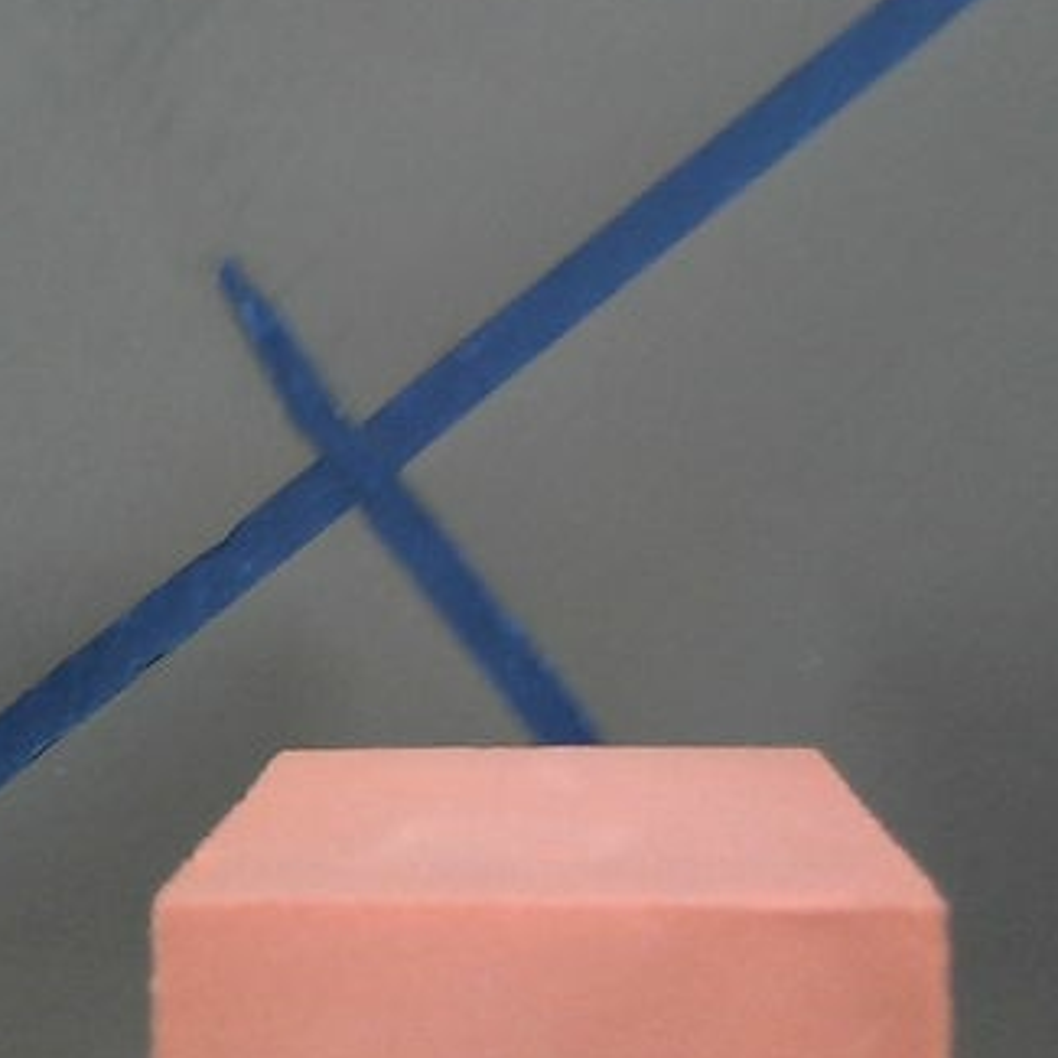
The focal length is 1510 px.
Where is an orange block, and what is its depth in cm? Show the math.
Position in the image: (415, 935)
Endpoints: (154, 935), (942, 935)
Size in pixels = 942 - 154 = 788 px
Physical size: about 6.2 cm
Depth = focal length * physical size / size in pixels = 1510 * 6.2 / 788 = 11.9 cm
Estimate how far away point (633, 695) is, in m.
0.250
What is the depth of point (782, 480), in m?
0.249
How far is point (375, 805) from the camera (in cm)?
14.5
